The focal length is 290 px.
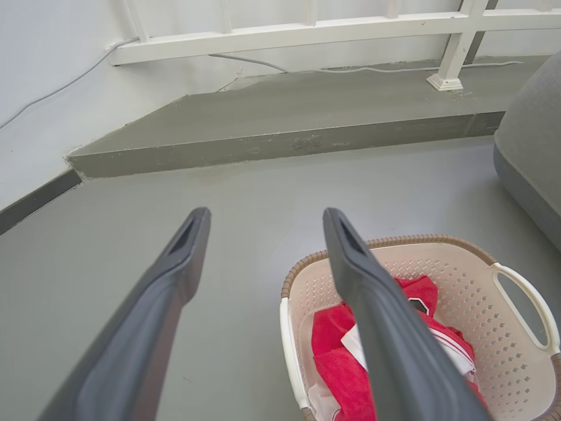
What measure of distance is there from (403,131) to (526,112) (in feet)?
0.82

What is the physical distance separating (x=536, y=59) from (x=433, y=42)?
0.36 m

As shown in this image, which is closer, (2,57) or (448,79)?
(2,57)

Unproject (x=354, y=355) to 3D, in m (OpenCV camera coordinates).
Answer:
(0.095, 0.188, 0.383)

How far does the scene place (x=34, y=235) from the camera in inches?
22.28

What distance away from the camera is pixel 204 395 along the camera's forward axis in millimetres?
397

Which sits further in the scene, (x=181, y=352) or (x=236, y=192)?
(x=236, y=192)

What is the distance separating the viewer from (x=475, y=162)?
0.70 meters

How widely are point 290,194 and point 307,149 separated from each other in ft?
0.48

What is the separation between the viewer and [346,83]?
0.83 metres

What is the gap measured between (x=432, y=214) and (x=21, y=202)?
35.00 inches

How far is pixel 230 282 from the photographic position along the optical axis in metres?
0.51

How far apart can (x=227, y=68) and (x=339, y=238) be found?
87.4 cm

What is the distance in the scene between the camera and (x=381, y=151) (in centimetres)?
73.1

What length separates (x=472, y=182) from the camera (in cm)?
65.9

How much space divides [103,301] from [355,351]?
420 mm

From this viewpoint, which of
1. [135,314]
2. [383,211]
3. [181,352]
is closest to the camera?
[135,314]

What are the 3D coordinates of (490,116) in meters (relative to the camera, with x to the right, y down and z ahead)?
(0.518, -0.234, 0.726)

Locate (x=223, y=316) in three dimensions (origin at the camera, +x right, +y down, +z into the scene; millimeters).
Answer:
(-94, 173, 468)

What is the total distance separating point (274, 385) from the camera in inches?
16.01

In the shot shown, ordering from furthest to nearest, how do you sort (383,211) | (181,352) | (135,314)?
(383,211) > (181,352) > (135,314)

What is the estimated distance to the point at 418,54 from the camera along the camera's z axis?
912mm
